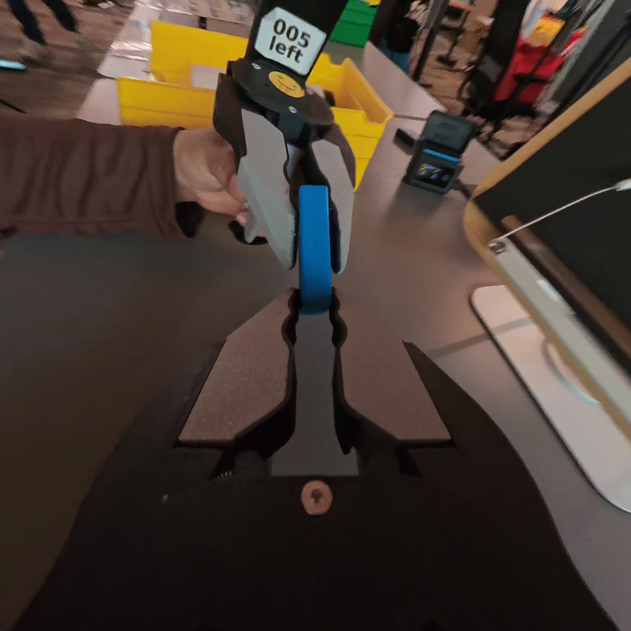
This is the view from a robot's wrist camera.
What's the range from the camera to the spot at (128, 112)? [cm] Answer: 26.0
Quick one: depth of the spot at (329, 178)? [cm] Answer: 16.3
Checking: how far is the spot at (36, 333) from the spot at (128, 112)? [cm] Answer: 22.3
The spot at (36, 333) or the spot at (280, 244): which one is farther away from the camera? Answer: spot at (36, 333)
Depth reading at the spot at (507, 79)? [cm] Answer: 184.0
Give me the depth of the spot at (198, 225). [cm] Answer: 29.6
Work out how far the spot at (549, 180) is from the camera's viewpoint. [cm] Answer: 21.1
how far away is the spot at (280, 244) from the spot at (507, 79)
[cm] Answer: 270.3
